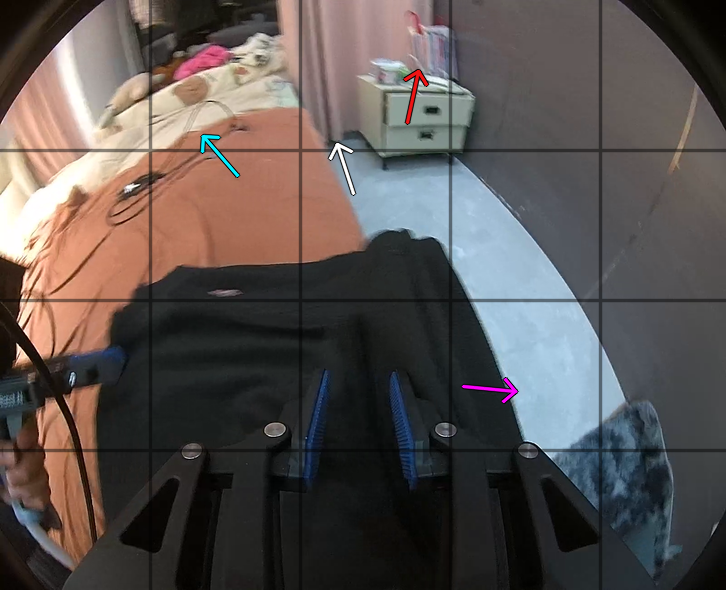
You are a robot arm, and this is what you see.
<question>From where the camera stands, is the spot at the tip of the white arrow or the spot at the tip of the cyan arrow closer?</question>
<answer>That would be the spot at the tip of the cyan arrow.</answer>
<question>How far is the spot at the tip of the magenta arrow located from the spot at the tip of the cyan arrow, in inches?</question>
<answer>My estimate is 45 in.</answer>
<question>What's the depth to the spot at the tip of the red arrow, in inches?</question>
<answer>About 45 in.</answer>
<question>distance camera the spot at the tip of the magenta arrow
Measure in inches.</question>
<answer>That's 26 in.</answer>
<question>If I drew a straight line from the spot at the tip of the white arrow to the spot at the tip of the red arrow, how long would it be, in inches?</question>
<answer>It comes to 26 in.</answer>
